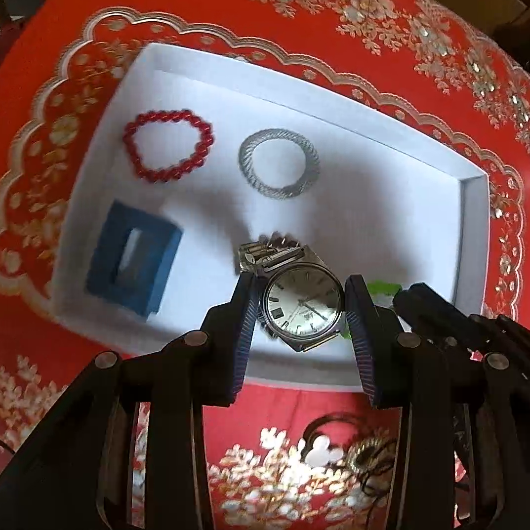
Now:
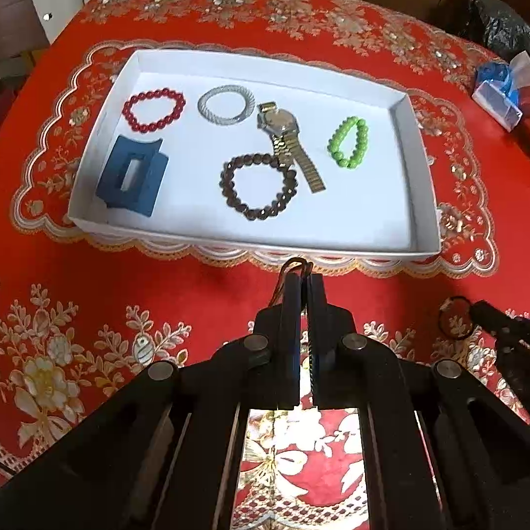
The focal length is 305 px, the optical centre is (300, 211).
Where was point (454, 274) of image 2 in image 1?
hidden
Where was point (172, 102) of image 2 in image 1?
[195, 135]
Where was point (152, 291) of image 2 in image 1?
hidden
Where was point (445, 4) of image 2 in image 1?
[520, 25]
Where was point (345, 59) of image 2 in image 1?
[424, 97]
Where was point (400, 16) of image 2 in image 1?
[484, 39]
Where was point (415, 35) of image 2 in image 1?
[496, 70]
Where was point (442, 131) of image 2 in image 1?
[503, 211]
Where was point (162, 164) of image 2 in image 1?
[174, 241]
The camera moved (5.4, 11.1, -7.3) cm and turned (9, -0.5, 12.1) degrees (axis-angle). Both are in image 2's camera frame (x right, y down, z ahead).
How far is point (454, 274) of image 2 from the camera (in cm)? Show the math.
In image 1: hidden, so can't triangulate
Estimated depth ≈ 30.5 cm
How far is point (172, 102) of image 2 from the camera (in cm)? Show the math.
In image 1: (195, 135)
Lens distortion: too large to triangulate
Estimated depth ≈ 29.4 cm
